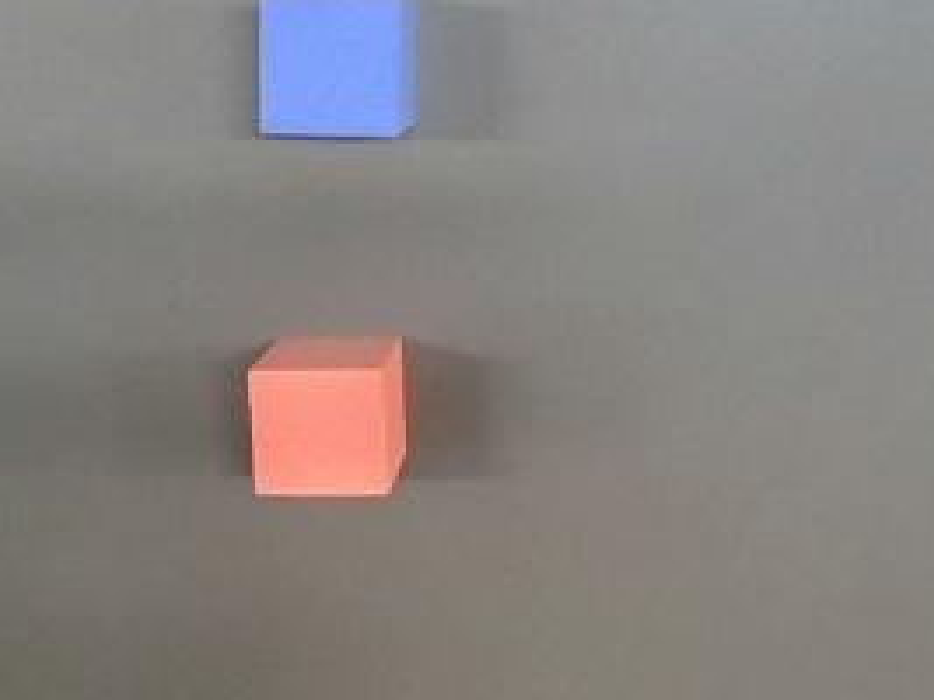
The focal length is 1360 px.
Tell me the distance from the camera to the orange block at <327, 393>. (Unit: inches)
around 24.0 in
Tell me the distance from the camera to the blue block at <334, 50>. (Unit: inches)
around 22.9 in
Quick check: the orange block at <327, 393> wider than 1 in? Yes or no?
yes
